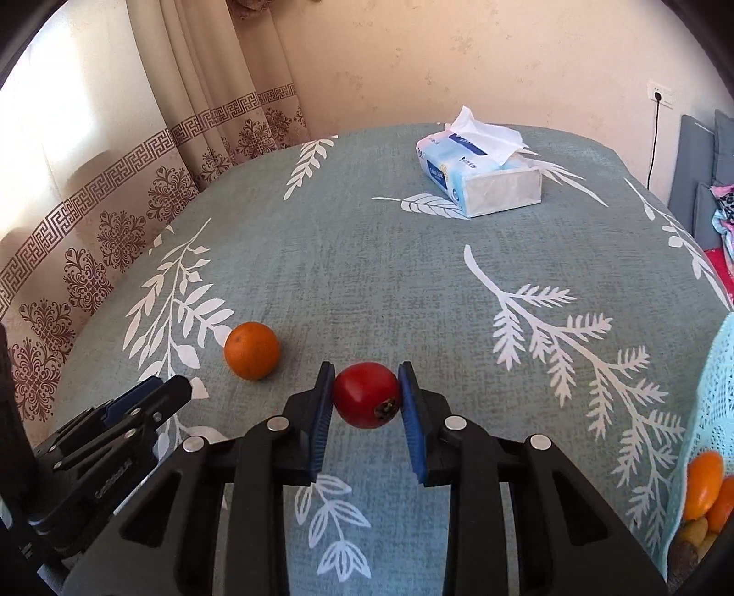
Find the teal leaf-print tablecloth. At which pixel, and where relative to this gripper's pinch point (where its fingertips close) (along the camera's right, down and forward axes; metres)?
(367, 284), offset (0.001, -0.049, 0.085)

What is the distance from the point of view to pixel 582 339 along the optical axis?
0.460 ft

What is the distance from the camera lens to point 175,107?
0.383 meters

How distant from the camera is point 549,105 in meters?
0.663

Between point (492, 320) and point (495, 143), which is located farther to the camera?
point (495, 143)

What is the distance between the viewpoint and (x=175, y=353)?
21.2 centimetres

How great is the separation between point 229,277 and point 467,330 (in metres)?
0.226

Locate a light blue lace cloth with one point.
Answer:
[710,390]

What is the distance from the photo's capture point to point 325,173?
1.196 feet

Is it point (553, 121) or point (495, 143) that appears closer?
point (495, 143)

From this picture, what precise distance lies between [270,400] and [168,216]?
1.699ft

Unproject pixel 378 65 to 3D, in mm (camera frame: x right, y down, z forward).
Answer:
(51, -810, 719)

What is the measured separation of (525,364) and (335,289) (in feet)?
0.478

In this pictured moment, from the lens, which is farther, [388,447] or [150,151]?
[150,151]

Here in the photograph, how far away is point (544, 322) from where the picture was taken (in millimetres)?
155

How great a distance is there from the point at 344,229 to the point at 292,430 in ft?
0.714

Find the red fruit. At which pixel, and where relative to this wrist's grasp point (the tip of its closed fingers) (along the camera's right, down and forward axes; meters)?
[365,394], offset (0.000, -0.001, -0.027)

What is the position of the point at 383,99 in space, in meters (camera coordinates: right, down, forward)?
(0.071, -0.714, 0.816)

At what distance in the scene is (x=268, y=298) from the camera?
0.229m

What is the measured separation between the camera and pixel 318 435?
0.079 meters
